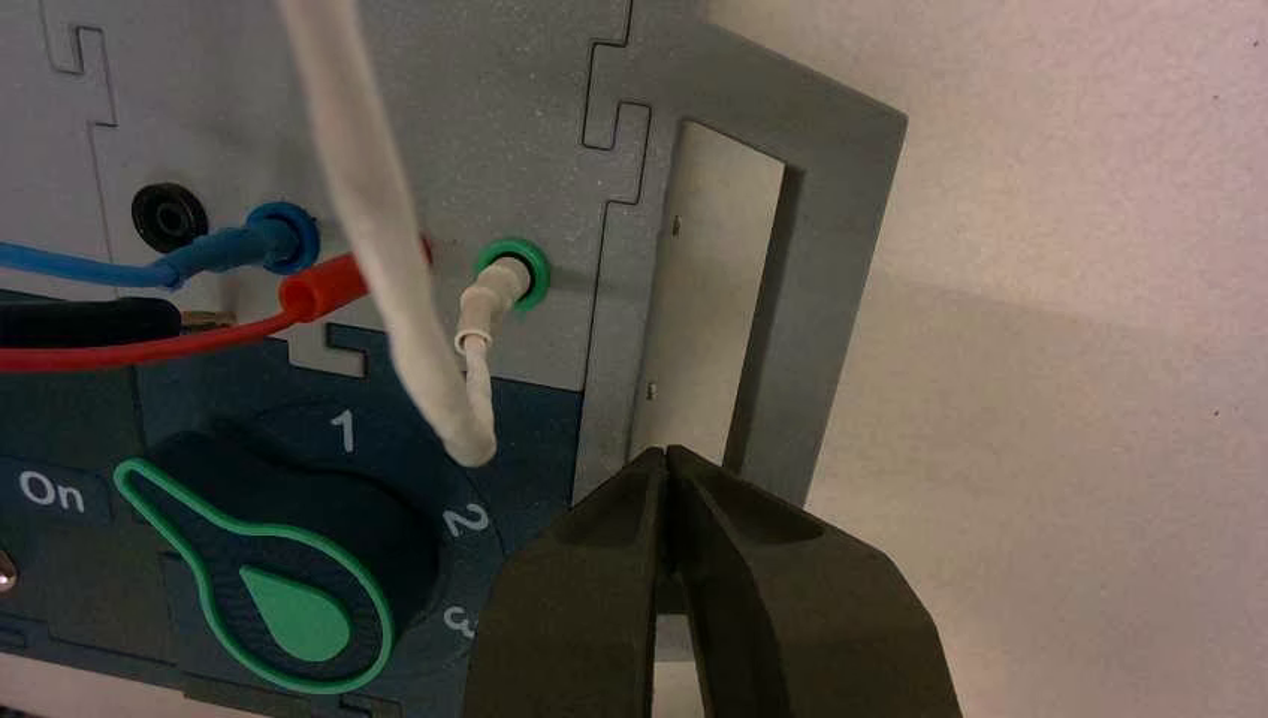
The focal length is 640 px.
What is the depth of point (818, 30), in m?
0.177
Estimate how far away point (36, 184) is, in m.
0.124
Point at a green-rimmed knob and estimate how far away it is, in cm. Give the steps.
Location: (305, 546)
Edge pixels: (140, 459), (396, 632)
Apparent span = √((396 - 140)² + (632 - 459)²) = 309 px
Actual span ≈ 5.9 cm
Depth = focal length × actual span / apparent span = 640 × 5.9 / 309 = 12.2 cm
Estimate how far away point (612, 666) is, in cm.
6.9
